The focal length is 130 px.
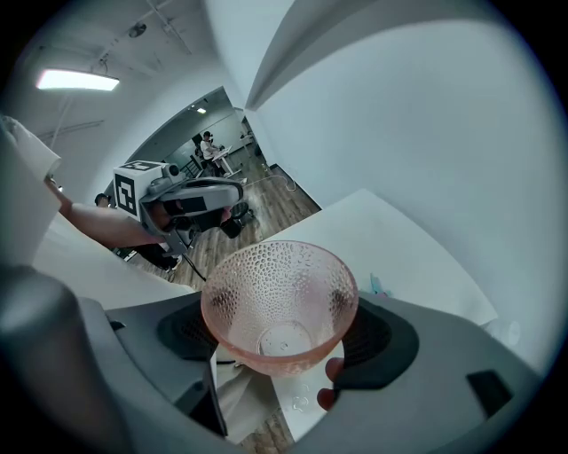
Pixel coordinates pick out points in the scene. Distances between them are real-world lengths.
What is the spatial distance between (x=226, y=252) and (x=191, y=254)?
857mm

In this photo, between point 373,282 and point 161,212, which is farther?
point 373,282

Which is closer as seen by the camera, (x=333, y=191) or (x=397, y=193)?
(x=397, y=193)

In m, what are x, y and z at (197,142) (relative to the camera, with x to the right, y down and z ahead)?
(-2.798, -2.819, 3.710)

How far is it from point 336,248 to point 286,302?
1.215ft

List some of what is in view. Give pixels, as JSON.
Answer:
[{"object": "pink dimpled glass cup", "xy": [279, 306]}]

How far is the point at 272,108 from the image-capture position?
1.292 metres

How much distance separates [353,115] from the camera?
424 mm

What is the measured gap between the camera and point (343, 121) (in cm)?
49.4

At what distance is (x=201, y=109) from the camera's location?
314.2 cm

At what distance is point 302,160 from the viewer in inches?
52.47

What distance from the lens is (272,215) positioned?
1.978m

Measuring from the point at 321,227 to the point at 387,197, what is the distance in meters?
0.321

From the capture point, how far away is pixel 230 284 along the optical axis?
0.251 ft

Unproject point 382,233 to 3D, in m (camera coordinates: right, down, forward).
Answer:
(0.335, 0.027, 0.382)

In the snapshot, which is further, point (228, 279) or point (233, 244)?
point (233, 244)

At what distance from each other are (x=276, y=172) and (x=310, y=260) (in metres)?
3.179

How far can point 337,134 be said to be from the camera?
23.34 inches
